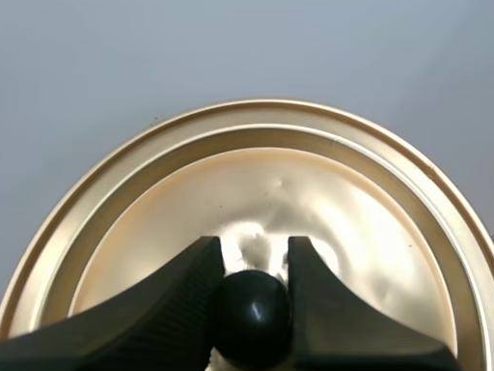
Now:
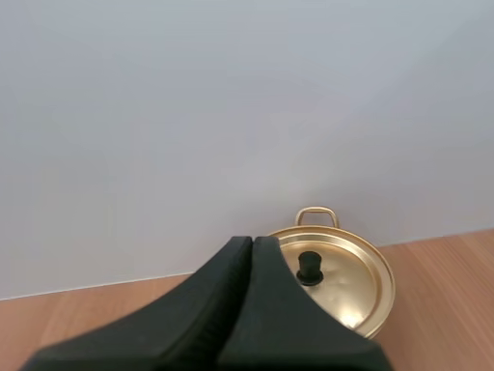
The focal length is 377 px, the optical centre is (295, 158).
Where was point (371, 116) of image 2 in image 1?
hidden
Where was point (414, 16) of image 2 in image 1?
[362, 94]
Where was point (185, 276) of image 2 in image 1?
out of view
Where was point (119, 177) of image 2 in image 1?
out of view
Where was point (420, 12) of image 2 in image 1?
[368, 86]
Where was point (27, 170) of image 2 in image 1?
out of view
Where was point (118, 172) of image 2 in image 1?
out of view
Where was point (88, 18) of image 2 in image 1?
out of view
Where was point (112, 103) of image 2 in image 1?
out of view
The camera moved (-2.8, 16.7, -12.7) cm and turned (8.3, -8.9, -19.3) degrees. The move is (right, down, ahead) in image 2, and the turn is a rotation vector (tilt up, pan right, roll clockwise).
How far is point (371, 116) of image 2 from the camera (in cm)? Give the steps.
Same point in image 1: hidden, so can't triangulate
Depth ≈ 43.9 cm
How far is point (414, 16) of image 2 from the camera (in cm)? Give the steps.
Same point in image 1: (362, 94)
Lens distortion: small
Without the rotation = (362, 94) rotated by (-8.3, 8.9, 19.3) degrees = (432, 183)
Disparity in y = 183 - 16 = 167 px
Pixels from centre = 183 - 158 = 25 px
Depth = (focal length · move down - pixels from centre · move ahead) / disparity = (377 · 16.7 - 25 · (-12.7)) / 167 = (6295.9 - (-317.5)) / 167 = 6613.4 / 167 = 39.6 cm
